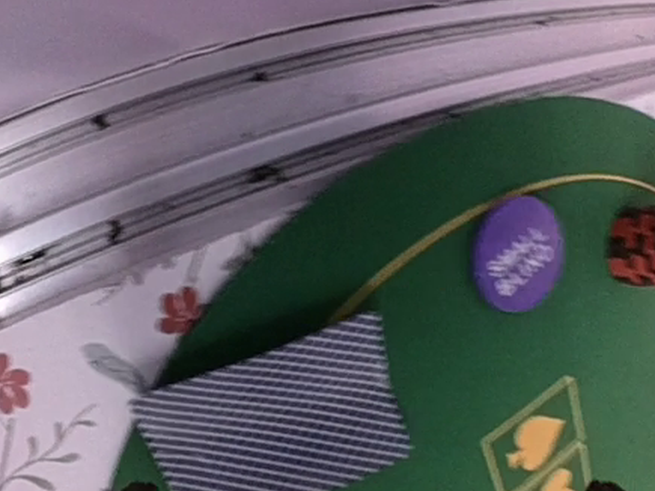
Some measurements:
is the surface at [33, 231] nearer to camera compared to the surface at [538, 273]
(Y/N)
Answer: Y
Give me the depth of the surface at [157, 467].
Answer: About 15 cm.
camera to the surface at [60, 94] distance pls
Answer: Approximately 18 cm.
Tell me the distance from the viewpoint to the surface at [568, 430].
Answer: Approximately 22 cm.
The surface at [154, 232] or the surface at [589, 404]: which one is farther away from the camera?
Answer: I think the surface at [589, 404].
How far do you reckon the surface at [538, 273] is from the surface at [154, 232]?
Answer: Roughly 15 cm in a straight line.
